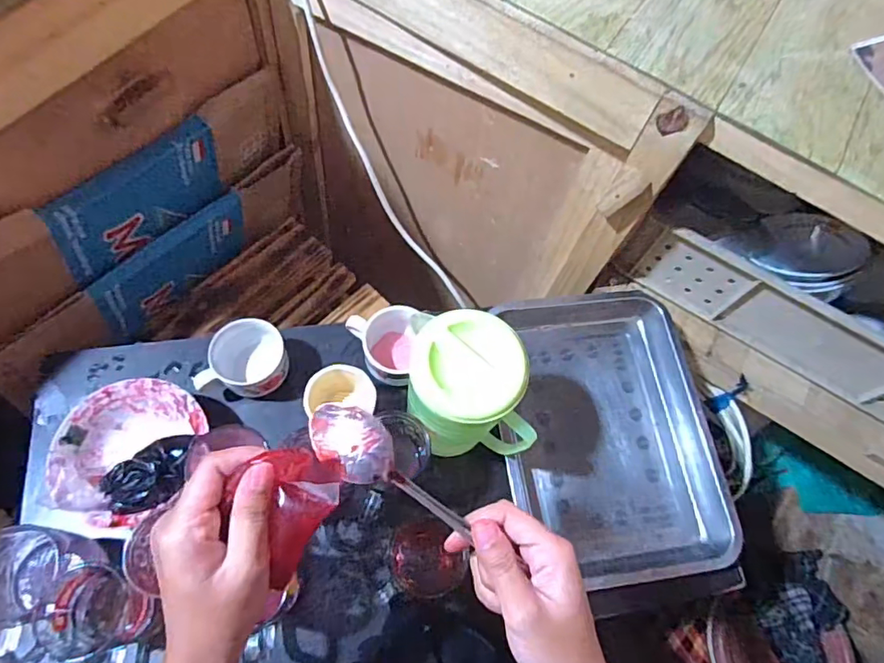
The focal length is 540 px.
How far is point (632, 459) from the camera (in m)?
0.637
